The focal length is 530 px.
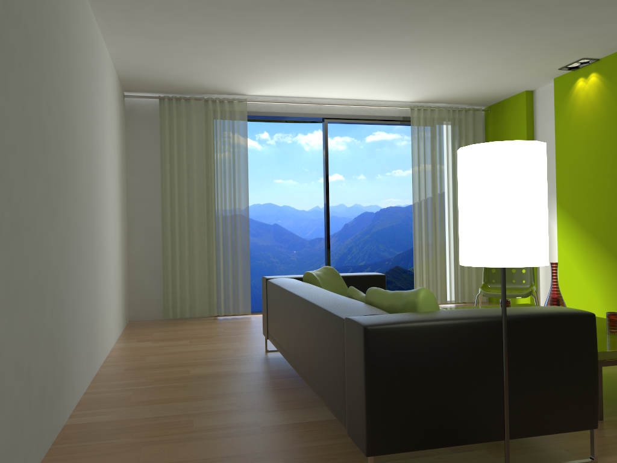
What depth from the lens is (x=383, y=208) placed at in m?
13.0

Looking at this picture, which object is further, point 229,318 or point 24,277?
point 229,318

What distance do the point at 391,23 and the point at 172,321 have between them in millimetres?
3956

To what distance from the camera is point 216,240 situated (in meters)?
6.32

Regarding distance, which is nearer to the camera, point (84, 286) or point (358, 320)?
point (358, 320)

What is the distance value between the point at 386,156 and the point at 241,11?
30.5ft

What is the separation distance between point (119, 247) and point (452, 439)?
4.15m

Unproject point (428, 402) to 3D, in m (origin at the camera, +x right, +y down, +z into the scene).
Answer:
(0.45, 0.64, 2.00)

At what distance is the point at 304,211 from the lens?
13.0m

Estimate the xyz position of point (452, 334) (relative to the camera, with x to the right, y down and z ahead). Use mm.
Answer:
(548, 392, 2028)

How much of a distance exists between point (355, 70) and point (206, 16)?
6.24 ft

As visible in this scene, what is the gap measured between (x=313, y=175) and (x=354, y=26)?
874cm

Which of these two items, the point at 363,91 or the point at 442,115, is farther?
the point at 442,115

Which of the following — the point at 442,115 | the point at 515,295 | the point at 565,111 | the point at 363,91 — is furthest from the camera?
the point at 442,115

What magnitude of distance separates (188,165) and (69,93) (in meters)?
3.19

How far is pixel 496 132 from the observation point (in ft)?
23.0

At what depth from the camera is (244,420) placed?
2.79 m

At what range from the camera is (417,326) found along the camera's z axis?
1998mm

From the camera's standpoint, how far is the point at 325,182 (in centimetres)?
678

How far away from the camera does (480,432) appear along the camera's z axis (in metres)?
2.06

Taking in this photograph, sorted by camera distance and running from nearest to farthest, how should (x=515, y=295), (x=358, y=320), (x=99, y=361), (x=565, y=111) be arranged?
1. (x=358, y=320)
2. (x=99, y=361)
3. (x=515, y=295)
4. (x=565, y=111)

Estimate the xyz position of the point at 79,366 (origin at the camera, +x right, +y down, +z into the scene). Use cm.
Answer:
(-137, 81, 320)

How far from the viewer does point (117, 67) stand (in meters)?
5.23
